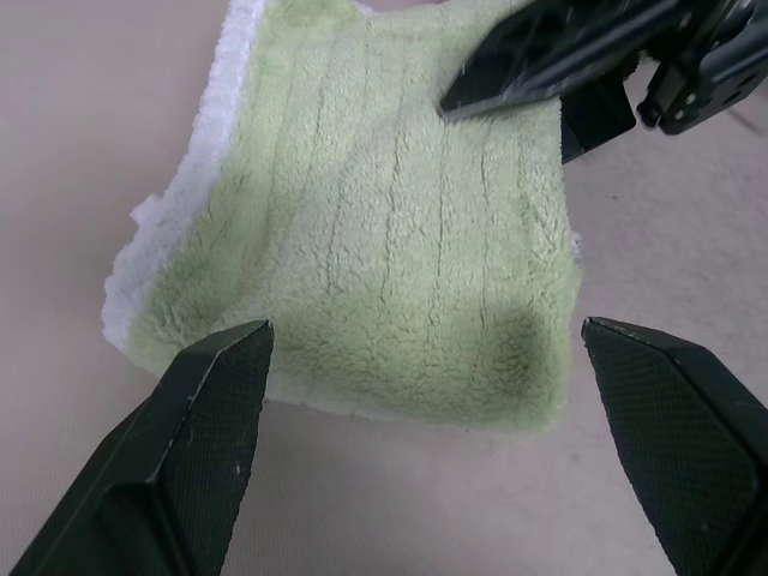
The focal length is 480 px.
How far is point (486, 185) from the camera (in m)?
0.131
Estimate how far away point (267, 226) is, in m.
0.130
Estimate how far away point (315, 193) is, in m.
0.132
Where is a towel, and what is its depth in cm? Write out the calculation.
Position in the image: (396, 237)
Endpoints: (170, 185), (567, 220)
Size in pixels = sqrt((567 - 170)^2 + (220 - 185)^2) = 399 px
True size: about 10.7 cm
Distance from the camera = focal length * true size / size in pixels = 480 * 10.7 / 399 = 12.9 cm
